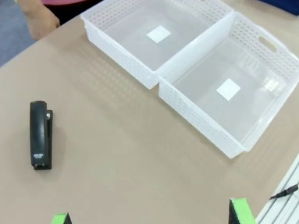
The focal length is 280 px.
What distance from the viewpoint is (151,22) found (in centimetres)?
67.6

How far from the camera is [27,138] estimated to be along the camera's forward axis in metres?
0.500

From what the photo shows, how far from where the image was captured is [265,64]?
25.62 inches

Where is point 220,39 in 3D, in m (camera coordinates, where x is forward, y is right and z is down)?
(0.658, 0.172, -0.176)

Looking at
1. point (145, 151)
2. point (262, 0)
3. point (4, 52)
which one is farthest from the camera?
point (4, 52)

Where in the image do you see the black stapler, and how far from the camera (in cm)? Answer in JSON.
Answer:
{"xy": [39, 134], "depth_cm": 45.7}

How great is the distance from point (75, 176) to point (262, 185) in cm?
35.6

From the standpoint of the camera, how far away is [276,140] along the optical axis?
1.848ft

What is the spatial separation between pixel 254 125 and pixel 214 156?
0.121 metres

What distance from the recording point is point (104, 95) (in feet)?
1.847

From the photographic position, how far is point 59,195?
0.458 meters

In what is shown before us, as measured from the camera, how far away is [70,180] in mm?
474

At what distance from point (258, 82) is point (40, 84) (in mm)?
484

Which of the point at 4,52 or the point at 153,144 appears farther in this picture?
the point at 4,52

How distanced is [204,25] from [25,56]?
43.9cm

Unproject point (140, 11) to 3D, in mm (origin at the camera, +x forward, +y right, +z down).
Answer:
(689, -21, -256)

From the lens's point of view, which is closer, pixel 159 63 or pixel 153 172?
pixel 153 172

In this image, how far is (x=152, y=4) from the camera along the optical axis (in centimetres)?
70.7
